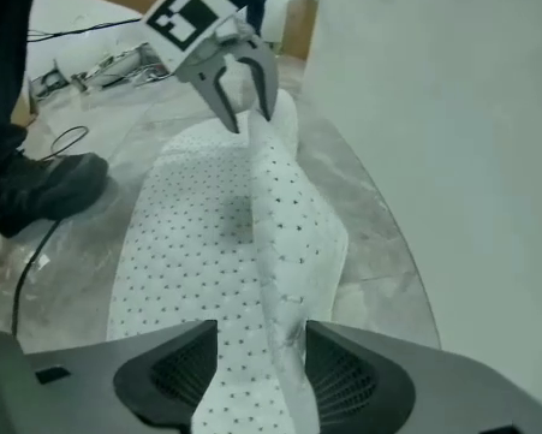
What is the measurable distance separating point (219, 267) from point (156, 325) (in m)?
0.090

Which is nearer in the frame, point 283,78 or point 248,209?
point 248,209

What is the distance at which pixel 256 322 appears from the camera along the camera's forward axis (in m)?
0.159

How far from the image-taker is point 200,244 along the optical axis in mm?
203

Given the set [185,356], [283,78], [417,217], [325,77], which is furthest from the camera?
[283,78]

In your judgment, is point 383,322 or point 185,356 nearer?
point 185,356

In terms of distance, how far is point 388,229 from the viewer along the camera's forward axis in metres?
0.265

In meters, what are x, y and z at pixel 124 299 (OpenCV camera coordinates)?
(-0.160, 0.088, 0.151)

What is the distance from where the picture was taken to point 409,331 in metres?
0.172

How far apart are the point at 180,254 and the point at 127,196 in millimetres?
146

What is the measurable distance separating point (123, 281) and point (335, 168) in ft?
1.244

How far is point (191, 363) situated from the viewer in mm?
63

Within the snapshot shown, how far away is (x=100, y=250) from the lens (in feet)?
0.588

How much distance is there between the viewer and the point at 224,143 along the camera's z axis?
12.82 inches

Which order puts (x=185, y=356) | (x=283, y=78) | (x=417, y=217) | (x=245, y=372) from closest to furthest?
(x=185, y=356), (x=245, y=372), (x=417, y=217), (x=283, y=78)

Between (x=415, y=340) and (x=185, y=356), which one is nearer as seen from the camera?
(x=185, y=356)

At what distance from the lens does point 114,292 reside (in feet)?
0.504

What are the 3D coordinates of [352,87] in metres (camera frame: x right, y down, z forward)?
(0.191, -0.303, 0.365)

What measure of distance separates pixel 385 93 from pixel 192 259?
417 millimetres

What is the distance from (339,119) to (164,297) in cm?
51.9

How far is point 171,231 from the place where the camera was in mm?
209

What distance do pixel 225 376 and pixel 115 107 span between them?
783 millimetres

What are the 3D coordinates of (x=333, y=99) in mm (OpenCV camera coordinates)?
(173, -323, 448)
